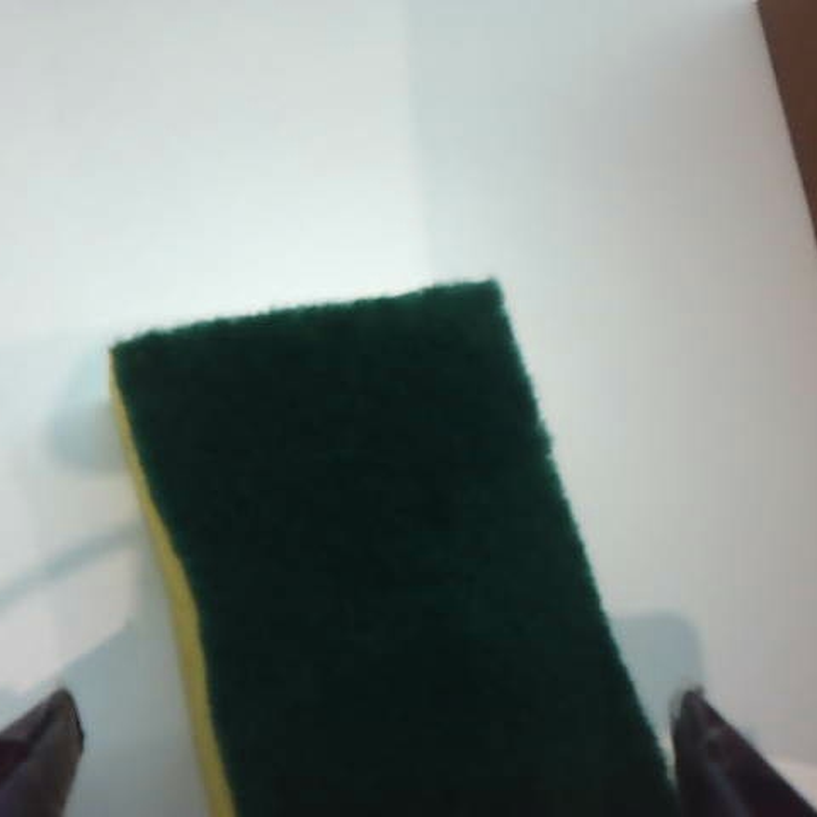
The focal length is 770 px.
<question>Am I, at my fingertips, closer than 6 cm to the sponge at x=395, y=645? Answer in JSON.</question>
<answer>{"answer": true}</answer>
